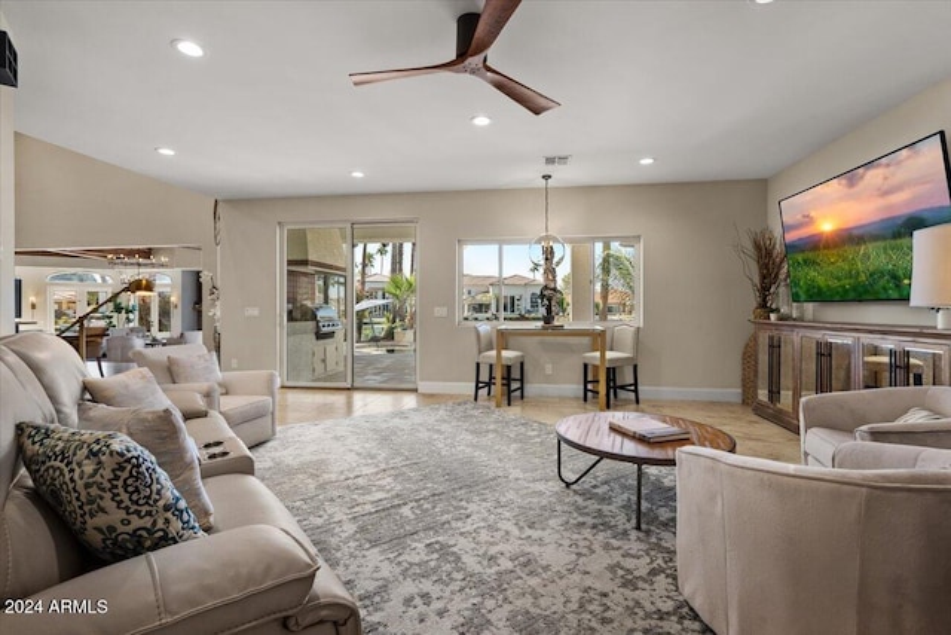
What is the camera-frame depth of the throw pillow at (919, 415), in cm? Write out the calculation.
Edge pixels: (895, 419), (950, 418)
Actual span parallel to the image plane: about 26.1 cm
Span in the image = sqrt((950 - 895)^2 + (419 - 418)^2) = 55 px
Focal length: about 450 px
Distance from the camera = focal length * actual span / span in the image = 450 * 26.1 / 55 = 213.5 cm
